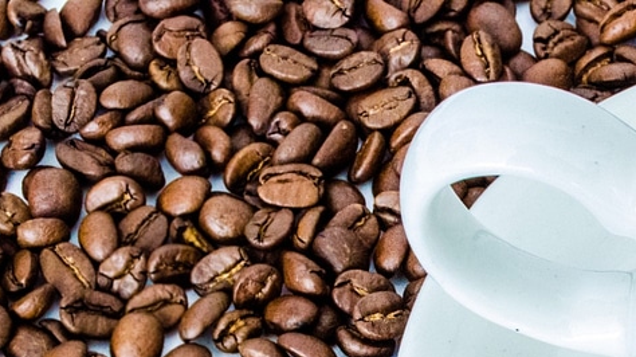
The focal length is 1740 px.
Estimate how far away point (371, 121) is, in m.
0.352
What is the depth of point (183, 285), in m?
0.343
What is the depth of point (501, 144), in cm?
21.5
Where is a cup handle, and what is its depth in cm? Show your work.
Position in the image: (550, 161)
Opposite edges: (467, 89), (604, 354)
Span in pixels = √((604 − 467)² + (354 − 89)²) = 298 px
Real span ≈ 3.8 cm
Depth = focal length × real span ÷ span in pixels = 1740 × 3.8 ÷ 298 = 22.2 cm
